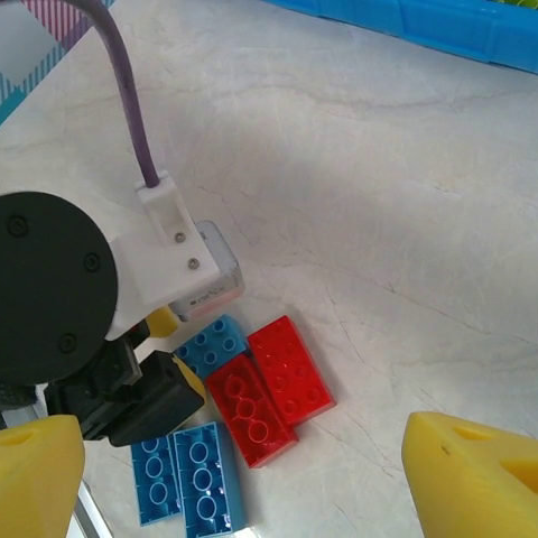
Q1. Does the red lego at (263, 436) surpass 0.6 inches in width? Return a boolean.
A1. True

Q2. I'd like the distance from the camera to the red lego at (263, 436). Round it. Reply in plain English.
A2. Measured from the camera, the red lego at (263, 436) is 11 inches away.

